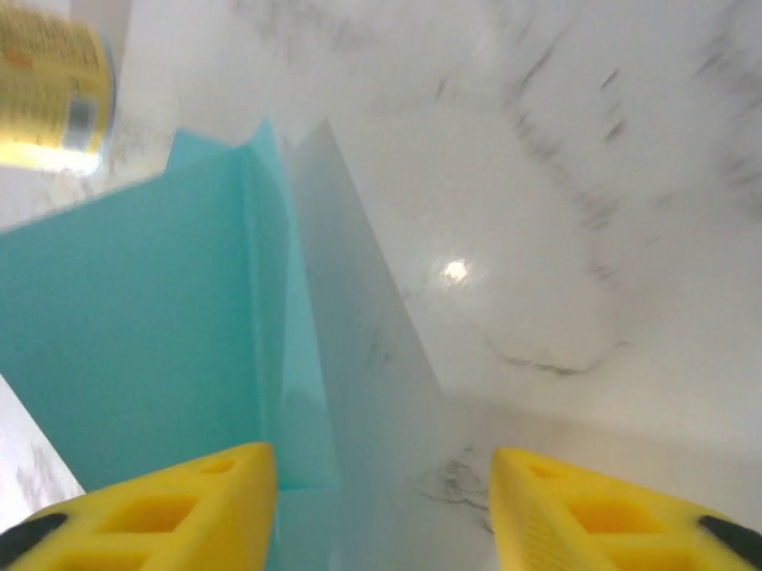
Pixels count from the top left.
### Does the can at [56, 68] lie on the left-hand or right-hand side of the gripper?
left

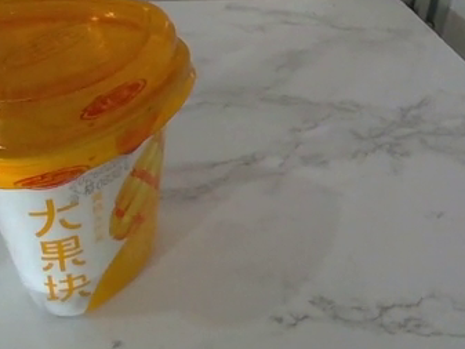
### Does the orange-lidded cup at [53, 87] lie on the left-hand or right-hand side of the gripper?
left

